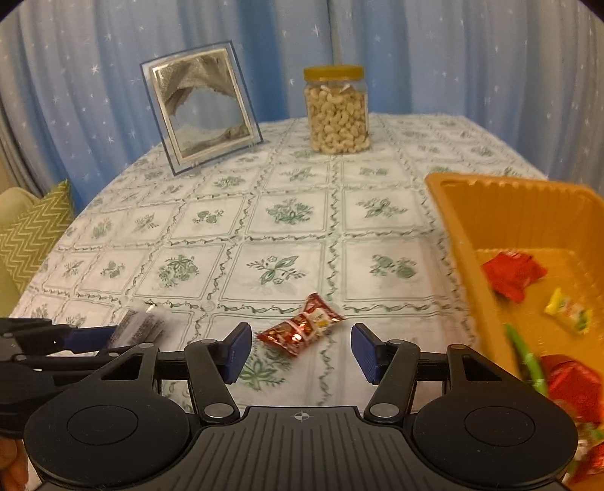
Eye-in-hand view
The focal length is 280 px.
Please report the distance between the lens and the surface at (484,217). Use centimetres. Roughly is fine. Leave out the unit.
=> 21
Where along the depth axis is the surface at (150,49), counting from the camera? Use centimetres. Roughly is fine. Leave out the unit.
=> 53
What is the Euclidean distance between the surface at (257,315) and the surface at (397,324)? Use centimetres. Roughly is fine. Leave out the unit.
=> 10
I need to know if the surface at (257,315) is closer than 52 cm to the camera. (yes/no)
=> yes
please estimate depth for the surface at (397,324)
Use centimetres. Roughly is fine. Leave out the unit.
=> 18
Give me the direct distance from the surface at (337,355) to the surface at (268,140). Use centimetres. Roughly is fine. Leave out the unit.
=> 46
